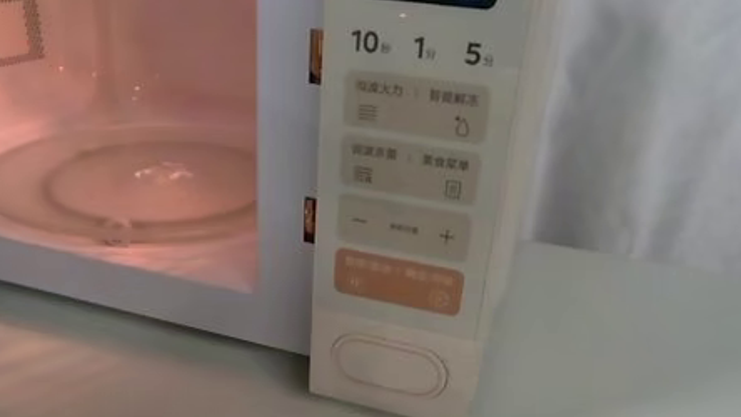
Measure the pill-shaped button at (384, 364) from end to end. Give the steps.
True size ≈ 5.8 cm
Edge pixels: (330, 351), (447, 380)
Apparent size = sqrt((447 - 330)^2 + (380 - 351)^2) = 121 px
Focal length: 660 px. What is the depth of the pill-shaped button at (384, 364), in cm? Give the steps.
Distance = focal length * true size / apparent size = 660 * 5.8 / 121 = 31.6 cm
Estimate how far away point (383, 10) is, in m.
0.246
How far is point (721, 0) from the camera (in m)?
0.521
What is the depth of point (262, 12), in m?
0.261
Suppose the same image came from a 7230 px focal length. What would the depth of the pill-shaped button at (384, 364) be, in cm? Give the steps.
Distance = focal length * true size / apparent size = 7230 * 5.8 / 121 = 346.6 cm
